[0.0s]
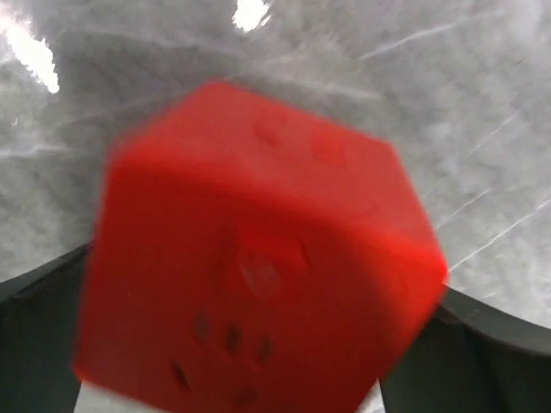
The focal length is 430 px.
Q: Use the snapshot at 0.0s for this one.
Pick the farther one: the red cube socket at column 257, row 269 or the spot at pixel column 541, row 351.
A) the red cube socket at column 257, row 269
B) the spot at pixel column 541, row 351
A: A
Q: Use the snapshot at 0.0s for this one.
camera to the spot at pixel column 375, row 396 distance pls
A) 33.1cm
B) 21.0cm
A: B
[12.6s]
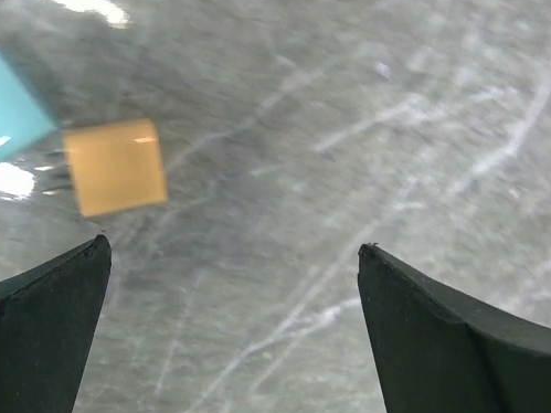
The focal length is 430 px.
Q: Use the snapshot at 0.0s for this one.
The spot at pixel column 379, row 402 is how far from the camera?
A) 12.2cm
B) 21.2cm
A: B
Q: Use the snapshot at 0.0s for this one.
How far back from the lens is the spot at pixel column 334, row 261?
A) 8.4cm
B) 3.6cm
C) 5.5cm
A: A
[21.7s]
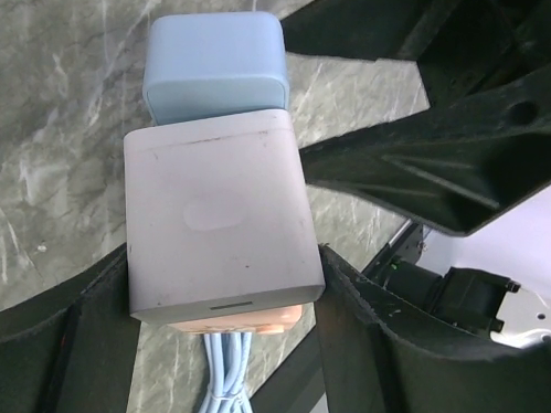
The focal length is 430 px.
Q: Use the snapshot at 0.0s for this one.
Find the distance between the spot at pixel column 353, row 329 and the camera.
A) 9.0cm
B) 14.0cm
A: A
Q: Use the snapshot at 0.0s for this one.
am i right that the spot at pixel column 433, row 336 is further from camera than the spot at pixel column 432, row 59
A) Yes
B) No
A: B
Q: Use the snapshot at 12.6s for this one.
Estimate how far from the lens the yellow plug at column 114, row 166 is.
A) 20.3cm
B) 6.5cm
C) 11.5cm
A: A
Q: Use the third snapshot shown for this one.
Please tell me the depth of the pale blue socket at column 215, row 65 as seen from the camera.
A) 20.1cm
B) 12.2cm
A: B
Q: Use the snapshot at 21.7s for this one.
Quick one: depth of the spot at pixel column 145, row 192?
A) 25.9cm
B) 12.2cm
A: B
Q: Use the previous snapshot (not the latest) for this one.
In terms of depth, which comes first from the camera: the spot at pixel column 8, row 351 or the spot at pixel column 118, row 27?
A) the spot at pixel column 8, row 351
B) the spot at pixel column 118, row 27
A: A
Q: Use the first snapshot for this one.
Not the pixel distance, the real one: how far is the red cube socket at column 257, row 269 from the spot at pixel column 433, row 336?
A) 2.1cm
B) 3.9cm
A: B
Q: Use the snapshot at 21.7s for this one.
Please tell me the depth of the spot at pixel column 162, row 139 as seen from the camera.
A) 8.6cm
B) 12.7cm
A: B
